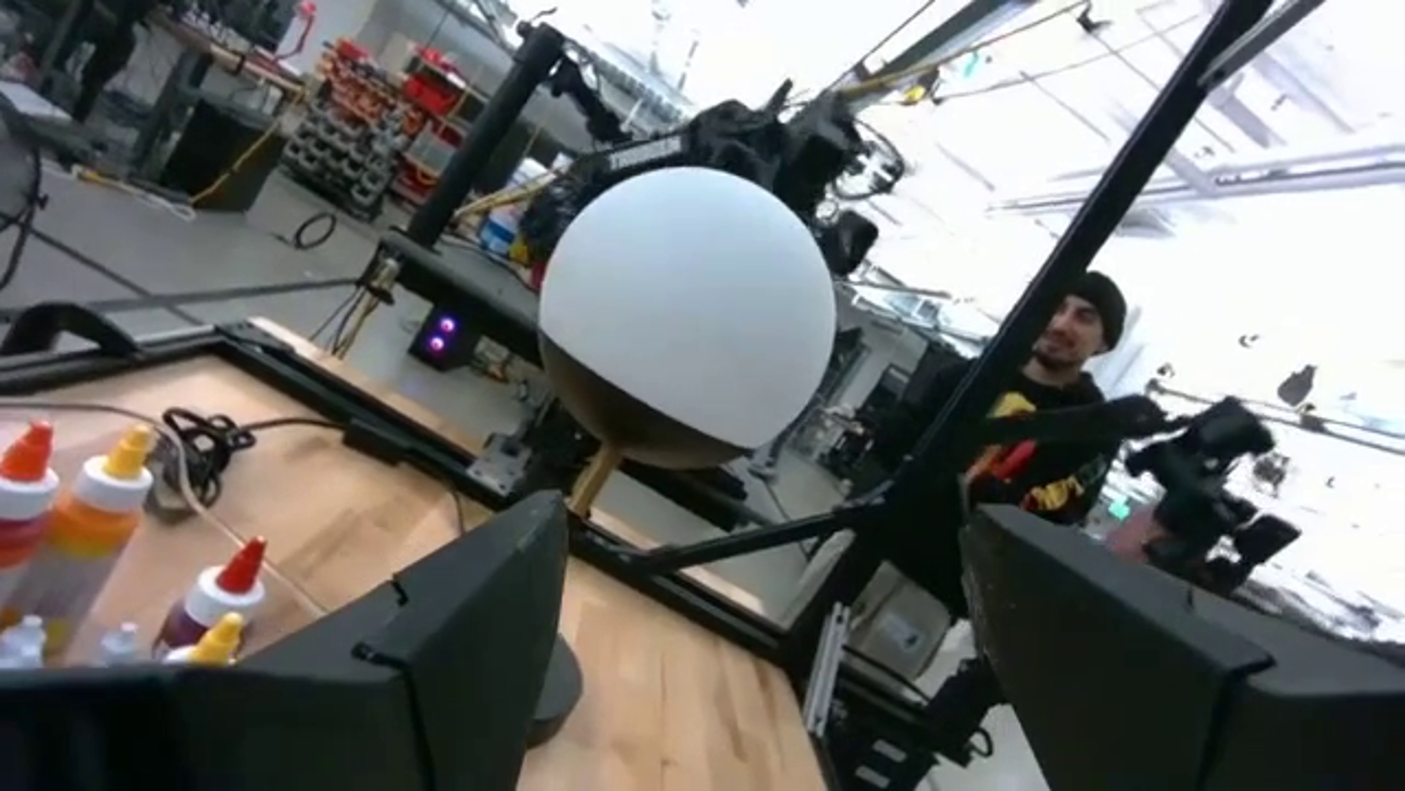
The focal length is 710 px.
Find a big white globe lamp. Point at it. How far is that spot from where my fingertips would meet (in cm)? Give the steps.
Where the fingertips would meet: pixel (774, 526), depth ≈ 11.0 cm
Big white globe lamp: pixel (686, 308), depth ≈ 47.0 cm
Forward = object depth - fingertip depth = 47.0 - 11.0 = 36.0 cm
Right of the fingertips ≈ -2.5 cm
Down from the fingertips ≈ -8.1 cm
Distance = √(forward² + right² + down²) = √(36.0² + (-2.5)² + (-8.1)²) = 37.0 cm
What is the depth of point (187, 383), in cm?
68.9
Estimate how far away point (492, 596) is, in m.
0.076
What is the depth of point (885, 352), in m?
4.773
